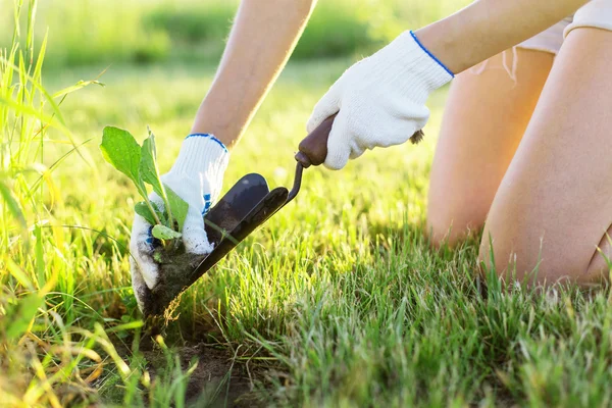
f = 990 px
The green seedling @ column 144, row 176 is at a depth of eighty-nine centimetres.
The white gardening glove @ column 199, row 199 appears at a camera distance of ninety-seven centimetres.
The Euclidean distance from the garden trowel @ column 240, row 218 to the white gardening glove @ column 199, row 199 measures four centimetres.
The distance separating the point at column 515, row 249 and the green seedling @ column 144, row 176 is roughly thirty-six centimetres.
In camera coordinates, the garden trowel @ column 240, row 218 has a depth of ninety-seven centimetres.
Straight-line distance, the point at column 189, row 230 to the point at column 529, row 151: thirty-four centimetres.
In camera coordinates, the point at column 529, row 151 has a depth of ninety-six centimetres.
